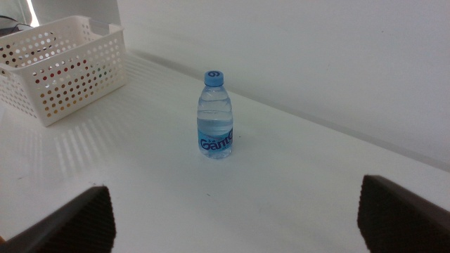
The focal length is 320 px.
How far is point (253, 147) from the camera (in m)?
0.637
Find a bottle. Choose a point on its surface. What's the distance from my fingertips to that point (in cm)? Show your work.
Where the fingertips would meet: at (239, 213), depth ≈ 11.9 cm
Bottle: at (214, 113), depth ≈ 54.6 cm
Forward = object depth - fingertip depth = 54.6 - 11.9 = 42.7 cm
Right of the fingertips ≈ -1.7 cm
Down from the fingertips ≈ -5.7 cm
Total distance = sqrt(forward^2 + right^2 + down^2) = sqrt(42.7^2 + (-1.7)^2 + (-5.7)^2) = 43.1 cm
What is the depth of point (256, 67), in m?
0.773
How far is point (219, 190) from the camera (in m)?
0.541
